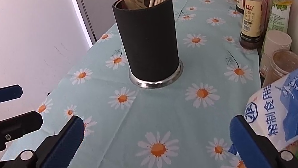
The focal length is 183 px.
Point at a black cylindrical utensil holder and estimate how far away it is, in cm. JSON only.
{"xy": [148, 40], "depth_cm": 30.3}
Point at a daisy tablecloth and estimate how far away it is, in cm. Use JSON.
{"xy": [175, 125], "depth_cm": 28.9}
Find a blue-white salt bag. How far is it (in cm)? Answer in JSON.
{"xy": [297, 104], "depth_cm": 16.6}
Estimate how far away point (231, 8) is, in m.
0.601
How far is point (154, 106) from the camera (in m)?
0.329
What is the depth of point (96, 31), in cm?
182.6
